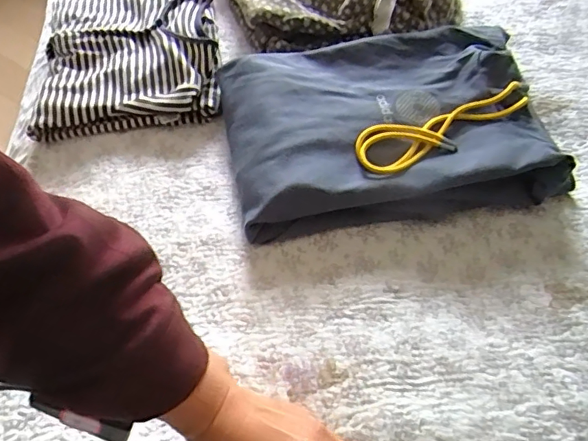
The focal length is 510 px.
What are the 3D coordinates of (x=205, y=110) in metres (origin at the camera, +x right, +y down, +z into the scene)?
(-0.100, -0.124, 0.575)

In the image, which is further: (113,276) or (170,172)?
(170,172)

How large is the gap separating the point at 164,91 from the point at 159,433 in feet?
1.211

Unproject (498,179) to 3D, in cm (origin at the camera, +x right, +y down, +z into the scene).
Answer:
(19.2, -3.9, 49.1)

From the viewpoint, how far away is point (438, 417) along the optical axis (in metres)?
0.404

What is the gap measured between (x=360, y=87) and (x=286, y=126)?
0.104 m

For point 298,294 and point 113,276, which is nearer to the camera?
point 113,276

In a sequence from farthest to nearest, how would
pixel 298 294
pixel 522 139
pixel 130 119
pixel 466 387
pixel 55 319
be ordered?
pixel 130 119 > pixel 522 139 > pixel 298 294 > pixel 466 387 > pixel 55 319

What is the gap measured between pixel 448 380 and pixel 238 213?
24.5cm

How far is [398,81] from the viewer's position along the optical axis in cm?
56.7

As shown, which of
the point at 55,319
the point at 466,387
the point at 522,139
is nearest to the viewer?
the point at 55,319

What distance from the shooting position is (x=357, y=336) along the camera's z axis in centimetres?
43.8

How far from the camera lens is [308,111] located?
1.728ft

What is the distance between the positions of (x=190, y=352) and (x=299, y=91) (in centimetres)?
32.2

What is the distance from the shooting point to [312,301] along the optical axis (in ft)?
1.502

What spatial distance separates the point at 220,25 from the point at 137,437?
52.0 cm

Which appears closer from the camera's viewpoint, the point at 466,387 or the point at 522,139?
the point at 466,387

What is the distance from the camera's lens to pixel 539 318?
0.455 m

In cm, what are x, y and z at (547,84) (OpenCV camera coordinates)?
(30.1, -16.1, 62.3)

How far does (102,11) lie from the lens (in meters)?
0.678

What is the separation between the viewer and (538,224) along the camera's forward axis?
0.507 meters

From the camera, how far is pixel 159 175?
0.541 meters

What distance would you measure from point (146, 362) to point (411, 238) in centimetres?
29.0
